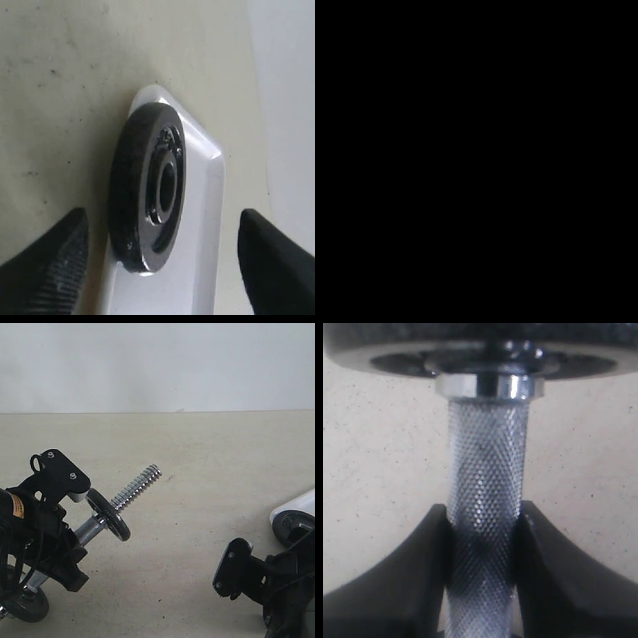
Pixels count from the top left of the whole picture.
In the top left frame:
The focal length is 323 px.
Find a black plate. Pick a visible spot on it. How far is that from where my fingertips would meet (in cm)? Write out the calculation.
Where the fingertips would meet: at (168, 229), depth ≈ 12.0 cm
Black plate: at (134, 196), depth ≈ 13.8 cm
Ahead = object depth − fingertip depth = 13.8 − 12.0 = 1.8 cm
Right of the fingertips ≈ -1.4 cm
Down from the fingertips ≈ -0.9 cm
Total distance = √(ahead² + right² + down²) = √(1.8² + (-1.4)² + (-0.9)²) = 2.5 cm
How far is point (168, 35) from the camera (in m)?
0.232
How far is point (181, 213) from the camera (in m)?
0.207
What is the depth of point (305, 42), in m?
0.505
